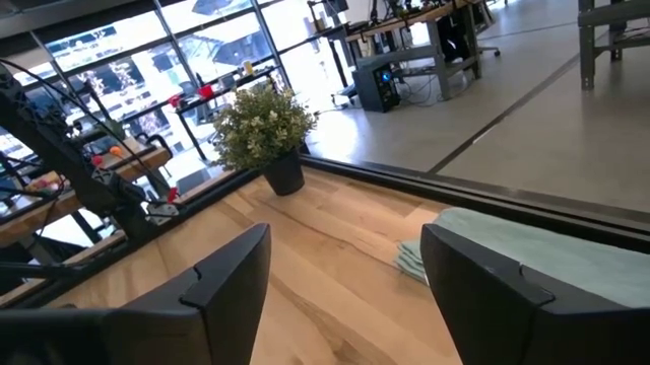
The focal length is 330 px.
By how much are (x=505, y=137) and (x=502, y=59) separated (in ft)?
5.703

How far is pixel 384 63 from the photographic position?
2992 mm

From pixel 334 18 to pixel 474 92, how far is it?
58.34 inches

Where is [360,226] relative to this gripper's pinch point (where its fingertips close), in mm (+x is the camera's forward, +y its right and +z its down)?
(371, 41, 45)

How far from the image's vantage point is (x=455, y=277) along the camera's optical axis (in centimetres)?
8.6

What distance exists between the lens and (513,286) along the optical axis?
66 mm

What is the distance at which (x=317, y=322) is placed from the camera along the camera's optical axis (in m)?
0.356

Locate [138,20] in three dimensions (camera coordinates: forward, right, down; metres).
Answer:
(3.390, -1.931, -1.688)

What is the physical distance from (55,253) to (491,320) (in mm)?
1670

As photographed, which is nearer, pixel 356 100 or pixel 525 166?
pixel 525 166

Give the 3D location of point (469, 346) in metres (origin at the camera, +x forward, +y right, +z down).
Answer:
(0.081, 0.036, 0.040)

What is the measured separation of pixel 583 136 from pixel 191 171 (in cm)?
293.8

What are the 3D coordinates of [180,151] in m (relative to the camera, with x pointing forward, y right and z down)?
(3.614, -1.586, -0.347)

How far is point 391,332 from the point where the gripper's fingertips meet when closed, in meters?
0.248

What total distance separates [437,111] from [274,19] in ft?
6.681

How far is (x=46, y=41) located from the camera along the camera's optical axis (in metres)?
3.215

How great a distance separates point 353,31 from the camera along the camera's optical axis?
2.957 meters

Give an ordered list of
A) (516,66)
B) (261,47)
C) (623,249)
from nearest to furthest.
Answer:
(623,249)
(516,66)
(261,47)

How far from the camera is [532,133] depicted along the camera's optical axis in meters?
1.980

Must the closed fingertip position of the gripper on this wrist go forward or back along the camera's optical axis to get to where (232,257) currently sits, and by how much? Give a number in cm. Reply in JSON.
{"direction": "back", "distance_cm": 3.1}

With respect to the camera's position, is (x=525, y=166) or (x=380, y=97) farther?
(x=380, y=97)

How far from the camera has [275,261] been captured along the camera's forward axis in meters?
0.473

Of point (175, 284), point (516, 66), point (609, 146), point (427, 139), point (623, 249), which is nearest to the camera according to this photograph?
point (175, 284)

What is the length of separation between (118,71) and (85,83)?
12.90 inches

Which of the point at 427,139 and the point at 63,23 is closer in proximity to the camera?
the point at 427,139

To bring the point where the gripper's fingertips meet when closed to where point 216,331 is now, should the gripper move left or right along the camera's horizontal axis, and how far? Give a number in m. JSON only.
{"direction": "left", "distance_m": 0.031}

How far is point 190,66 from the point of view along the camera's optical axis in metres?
3.556
